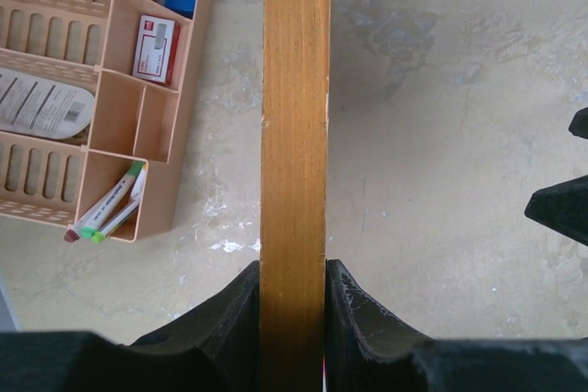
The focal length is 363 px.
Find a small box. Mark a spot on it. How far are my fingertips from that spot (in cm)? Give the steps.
Where the fingertips would meet: pixel (298, 266), depth ≈ 14.8 cm
Small box: pixel (156, 50), depth ≈ 39.5 cm
Ahead = object depth - fingertip depth = 39.5 - 14.8 = 24.7 cm
Right of the fingertips ≈ -17.0 cm
Down from the fingertips ≈ -19.6 cm
Total distance = sqrt(ahead^2 + right^2 + down^2) = sqrt(24.7^2 + (-17.0)^2 + (-19.6)^2) = 35.8 cm
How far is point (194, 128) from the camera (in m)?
0.440
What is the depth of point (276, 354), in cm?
11.0
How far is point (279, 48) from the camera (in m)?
0.105
